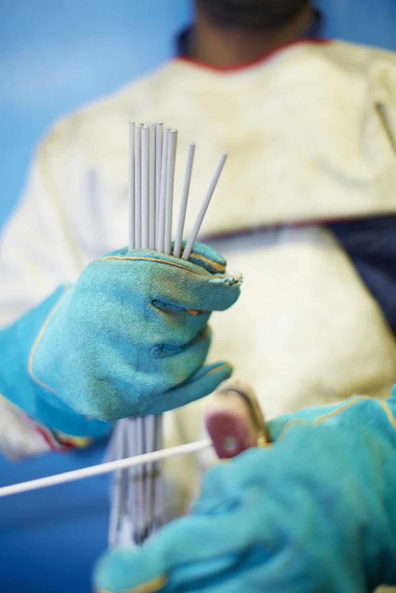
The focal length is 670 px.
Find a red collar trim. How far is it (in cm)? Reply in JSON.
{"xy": [255, 60], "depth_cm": 77.3}
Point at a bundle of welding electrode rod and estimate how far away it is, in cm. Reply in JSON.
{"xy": [154, 237], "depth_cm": 52.8}
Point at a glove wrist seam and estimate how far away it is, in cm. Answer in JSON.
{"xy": [40, 337], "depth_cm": 59.1}
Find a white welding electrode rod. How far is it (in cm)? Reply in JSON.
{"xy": [131, 183], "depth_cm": 51.2}
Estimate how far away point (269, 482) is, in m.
0.425
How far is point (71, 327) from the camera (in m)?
0.532
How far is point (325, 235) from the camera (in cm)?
71.6
